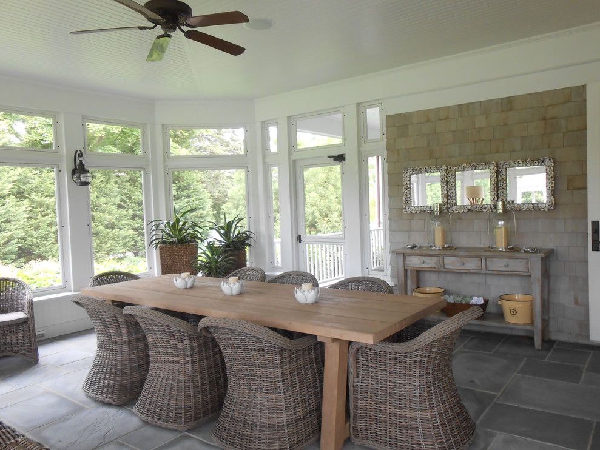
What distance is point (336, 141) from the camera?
583 cm

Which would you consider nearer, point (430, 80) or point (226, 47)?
point (226, 47)

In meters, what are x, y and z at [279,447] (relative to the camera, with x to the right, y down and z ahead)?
(-0.11, 1.20, 2.52)

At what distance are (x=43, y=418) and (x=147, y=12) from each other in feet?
8.76

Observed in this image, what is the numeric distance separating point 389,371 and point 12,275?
4.47 meters

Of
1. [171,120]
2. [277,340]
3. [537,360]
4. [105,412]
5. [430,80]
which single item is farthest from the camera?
[171,120]

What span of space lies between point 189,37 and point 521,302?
11.7 feet

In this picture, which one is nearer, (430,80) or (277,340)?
(277,340)

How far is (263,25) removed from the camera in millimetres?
3824

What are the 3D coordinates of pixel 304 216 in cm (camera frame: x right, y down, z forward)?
(6, -12, 627)

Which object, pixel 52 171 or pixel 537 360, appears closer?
pixel 537 360

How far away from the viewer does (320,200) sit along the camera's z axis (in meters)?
6.09

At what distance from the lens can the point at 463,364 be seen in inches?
152

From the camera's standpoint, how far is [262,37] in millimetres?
4094

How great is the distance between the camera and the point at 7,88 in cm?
498

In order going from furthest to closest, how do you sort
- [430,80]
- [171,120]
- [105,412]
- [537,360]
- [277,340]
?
1. [171,120]
2. [430,80]
3. [537,360]
4. [105,412]
5. [277,340]

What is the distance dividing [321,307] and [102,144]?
14.0 feet

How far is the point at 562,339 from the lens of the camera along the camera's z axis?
439cm

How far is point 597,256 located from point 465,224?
1210mm

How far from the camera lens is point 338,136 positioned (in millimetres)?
5805

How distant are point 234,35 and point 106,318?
8.33 feet

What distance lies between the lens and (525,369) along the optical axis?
372cm

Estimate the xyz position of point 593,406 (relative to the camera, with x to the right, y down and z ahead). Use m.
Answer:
(1.89, 1.17, 3.01)
